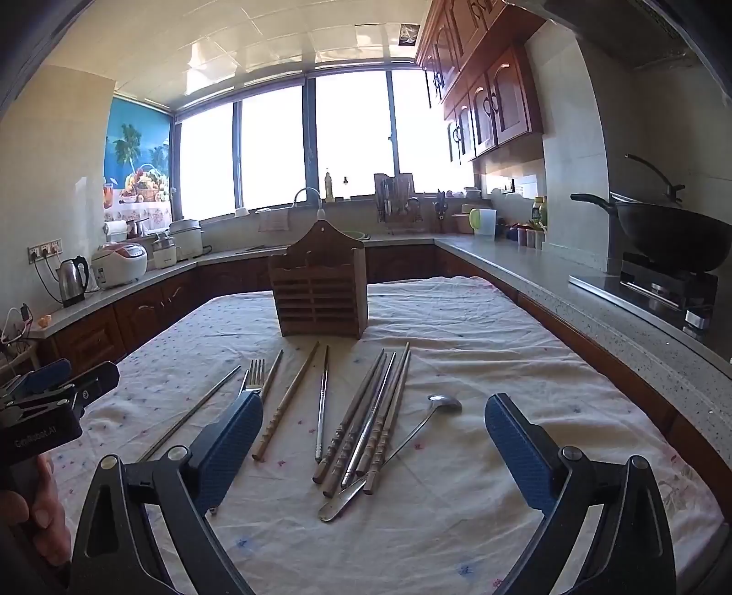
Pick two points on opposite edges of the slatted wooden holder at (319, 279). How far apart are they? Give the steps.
Physical span ≈ 19.0 cm
Edge pixels: (315, 223), (320, 334)
Span in the image = √((320 − 315)² + (334 − 223)²) = 111 px
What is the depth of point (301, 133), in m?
1.889
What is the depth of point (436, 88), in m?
1.351
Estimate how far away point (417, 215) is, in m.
1.740
